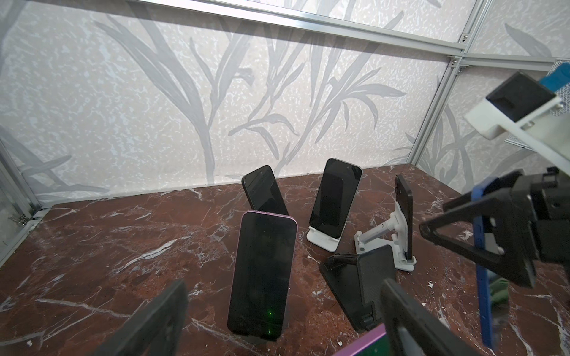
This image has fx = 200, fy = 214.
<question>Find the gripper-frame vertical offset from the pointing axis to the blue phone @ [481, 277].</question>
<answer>down by 0.075 meters</answer>
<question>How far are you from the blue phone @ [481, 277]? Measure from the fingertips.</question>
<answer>0.209 meters</answer>
